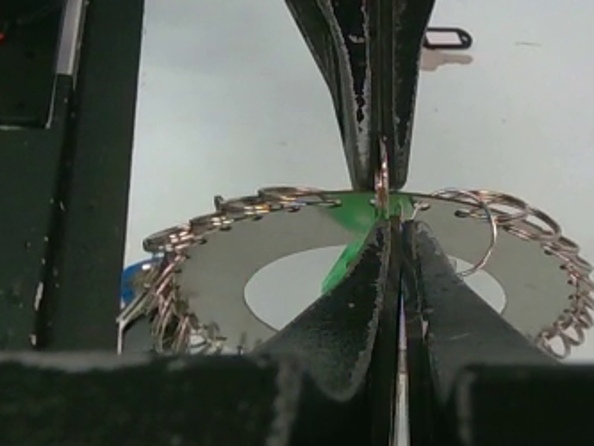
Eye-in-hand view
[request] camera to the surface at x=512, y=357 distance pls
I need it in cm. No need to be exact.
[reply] The surface at x=512, y=357 sits about 8 centimeters away.
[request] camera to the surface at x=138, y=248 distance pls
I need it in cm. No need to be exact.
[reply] The surface at x=138, y=248 sits about 44 centimeters away.
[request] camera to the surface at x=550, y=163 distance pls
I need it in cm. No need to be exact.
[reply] The surface at x=550, y=163 sits about 52 centimeters away.
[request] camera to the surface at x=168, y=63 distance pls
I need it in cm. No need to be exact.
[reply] The surface at x=168, y=63 sits about 50 centimeters away.
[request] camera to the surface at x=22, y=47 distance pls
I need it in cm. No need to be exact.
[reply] The surface at x=22, y=47 sits about 47 centimeters away.
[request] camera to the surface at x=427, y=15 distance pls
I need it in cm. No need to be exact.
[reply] The surface at x=427, y=15 sits about 15 centimeters away.
